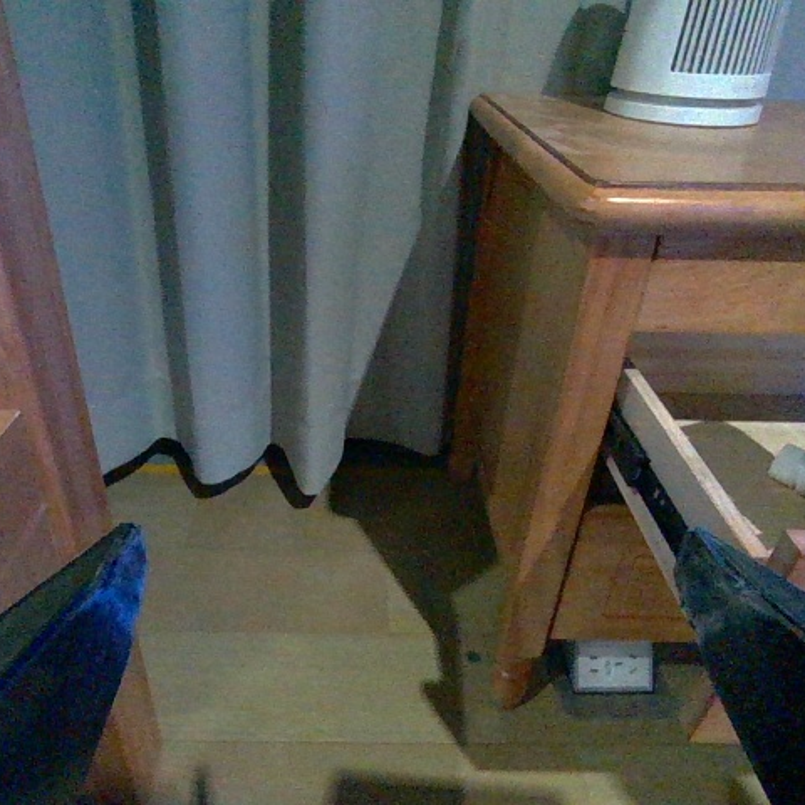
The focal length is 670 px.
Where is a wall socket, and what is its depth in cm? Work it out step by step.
Position in the image: (612, 666)
Edge pixels: (569, 666), (653, 666)
Size in the image = 653 - 569 = 84 px
Real size: about 8.4 cm
Distance = focal length * real size / size in the image = 670 * 8.4 / 84 = 67.0 cm
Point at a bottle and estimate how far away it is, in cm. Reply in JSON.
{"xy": [802, 475], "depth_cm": 39.5}
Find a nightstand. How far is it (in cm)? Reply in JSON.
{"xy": [618, 186], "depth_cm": 37.4}
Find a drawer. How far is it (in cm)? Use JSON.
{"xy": [685, 487], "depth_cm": 34.5}
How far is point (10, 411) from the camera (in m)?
0.346
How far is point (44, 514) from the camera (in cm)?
37.6
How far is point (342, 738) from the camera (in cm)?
62.3
